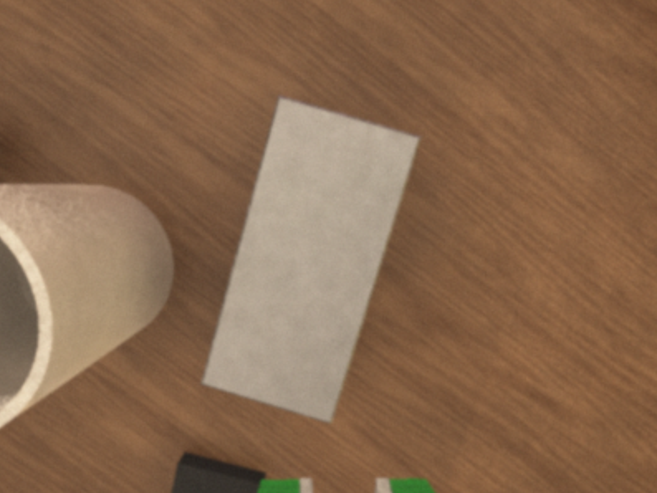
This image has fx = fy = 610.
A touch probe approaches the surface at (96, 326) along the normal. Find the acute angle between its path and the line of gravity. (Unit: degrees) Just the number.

90

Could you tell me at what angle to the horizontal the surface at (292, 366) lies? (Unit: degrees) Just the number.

0

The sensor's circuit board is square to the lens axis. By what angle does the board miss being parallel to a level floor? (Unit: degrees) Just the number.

6

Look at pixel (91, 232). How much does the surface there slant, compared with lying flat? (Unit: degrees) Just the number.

90

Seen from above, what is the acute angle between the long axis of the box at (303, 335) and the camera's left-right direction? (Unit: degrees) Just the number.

74

